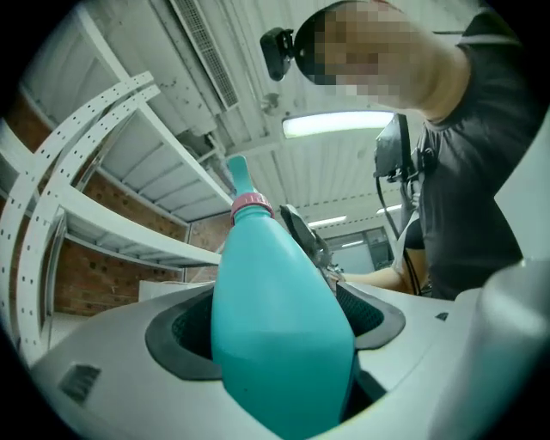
Query: Tell me how far into the scene the surface at column 361, row 125 sits, measured from the camera. (Unit: feet) Leave out the unit.
Result: 3.5
Query: Tell me how far into the scene the surface at column 278, row 203 sits, measured from the camera. (Unit: feet) Leave out the unit.
Result: 9.7
Query: Tell me how far into the scene the surface at column 358, row 148 sits, measured from the camera. (Unit: feet) Leave out the unit.
Result: 5.7
Query: Tell me how far into the scene the surface at column 341, row 212 sits, measured from the camera. (Unit: feet) Leave out the unit.
Result: 11.6
Query: Tell me how far into the scene the surface at column 296, row 161 sits, measured from the camera. (Unit: feet) Leave out the unit.
Result: 6.4
Query: Tell me how far into the scene the surface at column 247, row 151 sits, measured from the camera. (Unit: feet) Leave out the unit.
Result: 4.9
